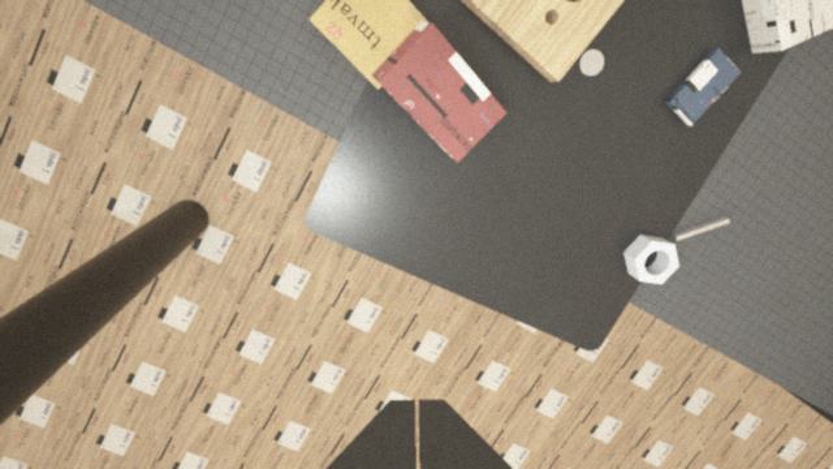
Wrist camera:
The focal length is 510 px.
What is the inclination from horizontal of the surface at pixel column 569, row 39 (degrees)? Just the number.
0

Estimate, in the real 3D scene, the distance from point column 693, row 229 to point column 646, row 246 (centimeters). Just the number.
5.7

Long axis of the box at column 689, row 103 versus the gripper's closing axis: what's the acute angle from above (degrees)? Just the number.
49

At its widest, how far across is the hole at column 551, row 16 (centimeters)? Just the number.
1.1

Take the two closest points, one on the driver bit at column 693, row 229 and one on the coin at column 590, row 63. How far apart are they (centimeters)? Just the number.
16.8

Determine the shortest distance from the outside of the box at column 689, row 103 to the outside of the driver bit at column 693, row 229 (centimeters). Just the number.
9.5

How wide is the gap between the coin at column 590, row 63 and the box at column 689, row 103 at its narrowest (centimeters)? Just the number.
6.6

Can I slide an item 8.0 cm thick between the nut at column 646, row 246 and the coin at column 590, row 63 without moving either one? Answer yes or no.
Yes

